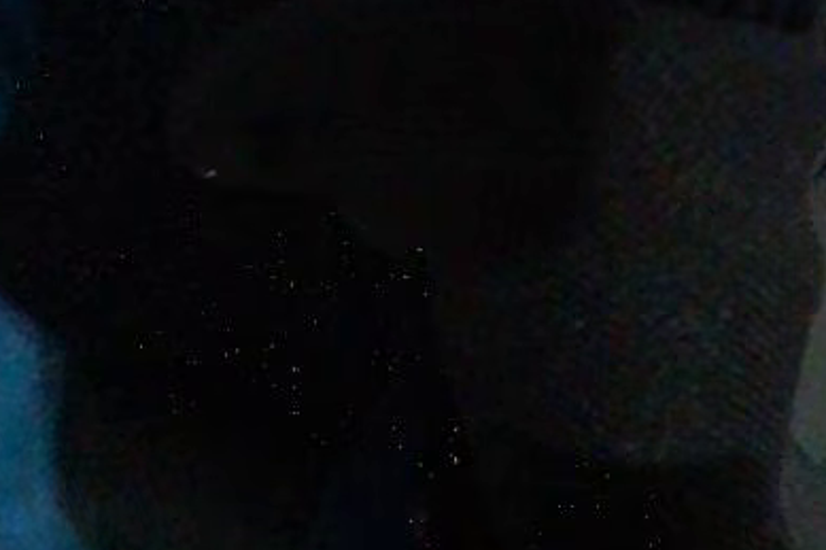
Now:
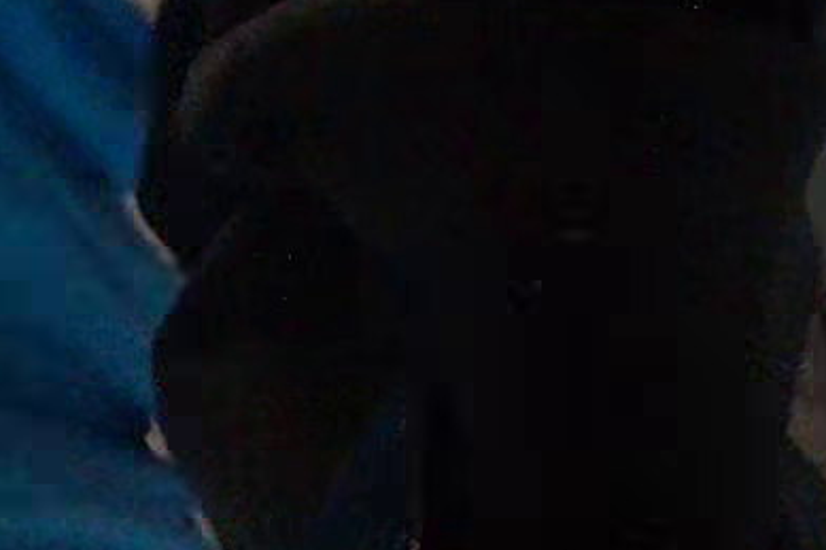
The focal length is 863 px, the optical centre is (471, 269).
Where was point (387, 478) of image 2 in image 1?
on the gripper
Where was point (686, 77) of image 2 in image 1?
on the gripper
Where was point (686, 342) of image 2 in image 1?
on the gripper
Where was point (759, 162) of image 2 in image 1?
on the gripper
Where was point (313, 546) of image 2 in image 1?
on the gripper
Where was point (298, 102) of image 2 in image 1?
on the gripper
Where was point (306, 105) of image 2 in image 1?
on the gripper
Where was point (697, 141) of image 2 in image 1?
on the gripper
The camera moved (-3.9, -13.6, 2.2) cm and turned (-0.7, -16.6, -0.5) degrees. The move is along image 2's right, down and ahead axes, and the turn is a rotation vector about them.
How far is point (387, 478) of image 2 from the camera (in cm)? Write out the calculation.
In image 1: it moves with the camera, so can't triangulate
Depth ≈ 6.7 cm
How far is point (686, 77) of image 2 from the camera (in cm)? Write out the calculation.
In image 1: it moves with the camera, so can't triangulate
Depth ≈ 6.1 cm
